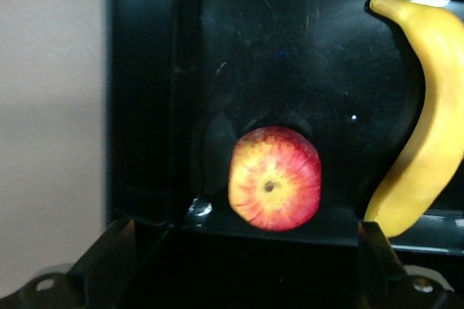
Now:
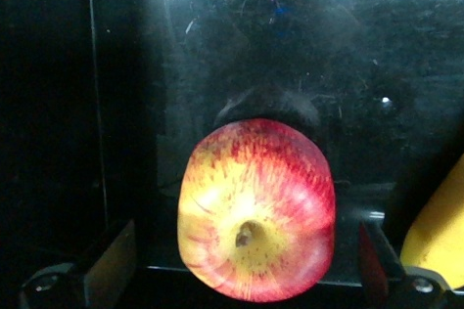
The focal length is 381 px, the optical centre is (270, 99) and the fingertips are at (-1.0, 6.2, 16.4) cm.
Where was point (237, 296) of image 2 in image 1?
[263, 226]
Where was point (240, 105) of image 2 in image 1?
[261, 119]
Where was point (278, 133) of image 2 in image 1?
[288, 132]
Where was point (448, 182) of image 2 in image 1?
[391, 169]
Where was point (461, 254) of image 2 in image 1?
[398, 208]
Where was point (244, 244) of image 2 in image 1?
[269, 191]
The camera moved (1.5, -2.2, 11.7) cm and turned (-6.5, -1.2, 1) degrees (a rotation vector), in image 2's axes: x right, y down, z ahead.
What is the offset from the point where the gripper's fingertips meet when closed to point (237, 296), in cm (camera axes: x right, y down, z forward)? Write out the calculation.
In image 1: (263, 226)
Lens distortion: small
Without the rotation = (263, 226) rotated by (6.5, 1.2, -1) degrees = (273, 180)
Shift in y = 180 - 296 = -116 px
Pixels from centre = 180 - 99 = 81 px
Depth = (focal length * move down - pixels from centre * move ahead) / shift = (381 * (-2.2) - 81 * 11.7) / (-116) = (-838.2 - 947.7) / (-116) = -1785.9 / (-116) = 15.4 cm
Right of the camera = (x - centre x) * depth / focal length = (237 - 270) * 15.4 / 381 = -1.3 cm
Down from the camera = (y - centre y) * depth / focal length = (296 - 99) * 15.4 / 381 = 8.0 cm
Offset = (right, down, depth) - fingertips = (-1.3, 8.0, 15.4) - (-1.0, 6.2, 16.4) = (-0.3, 1.8, -1.0) cm
Between the fingers? maybe
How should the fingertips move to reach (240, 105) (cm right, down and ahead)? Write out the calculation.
In image 1: (261, 119)
Lens distortion: small
Without the rotation = (261, 119) rotated by (6.5, 1.2, -1) degrees = (269, 76)
Shift in x = 269 - 240 = 29 px
Pixels from centre = 269 - 270 = -1 px
Depth = (focal length * move right - pixels from centre * move ahead) / shift = (381 * 1.5 - (-1) * 11.7) / 29 = (571.5 - (-11.7)) / 29 = 583.2 / 29 = 20.1 cm
Right of the camera = (x - centre x) * depth / focal length = (240 - 270) * 20.1 / 381 = -1.6 cm
Down from the camera = (y - centre y) * depth / focal length = (105 - 99) * 20.1 / 381 = 0.3 cm
Offset = (right, down, depth) - fingertips = (-1.6, 0.3, 20.1) - (-1.0, 6.2, 16.4) = (-0.6, -5.9, 3.7) cm
Between the fingers? no
